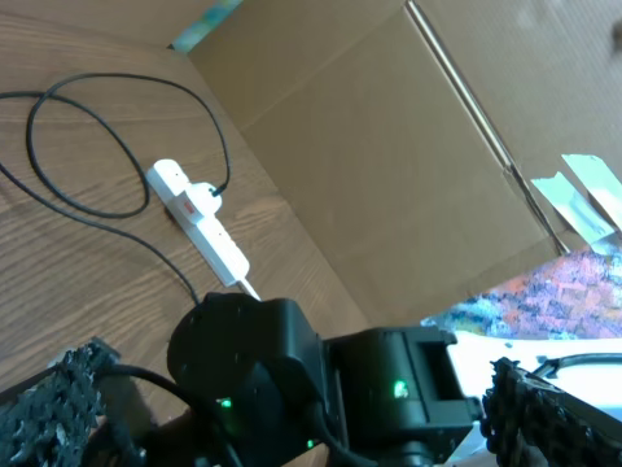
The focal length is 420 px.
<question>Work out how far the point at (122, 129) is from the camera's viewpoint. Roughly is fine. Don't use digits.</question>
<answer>sixty centimetres</answer>
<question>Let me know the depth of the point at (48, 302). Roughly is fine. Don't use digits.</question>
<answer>thirty-eight centimetres</answer>
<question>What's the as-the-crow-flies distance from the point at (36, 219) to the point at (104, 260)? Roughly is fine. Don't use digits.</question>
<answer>eight centimetres</answer>
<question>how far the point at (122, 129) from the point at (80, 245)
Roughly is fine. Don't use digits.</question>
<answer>twenty-three centimetres</answer>
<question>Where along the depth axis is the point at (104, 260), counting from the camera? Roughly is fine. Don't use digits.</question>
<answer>forty-five centimetres</answer>
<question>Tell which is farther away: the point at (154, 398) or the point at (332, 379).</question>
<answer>the point at (154, 398)</answer>
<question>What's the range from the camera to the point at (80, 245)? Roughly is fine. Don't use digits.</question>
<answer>forty-four centimetres</answer>
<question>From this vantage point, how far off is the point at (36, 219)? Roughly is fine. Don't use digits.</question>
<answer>forty-one centimetres</answer>
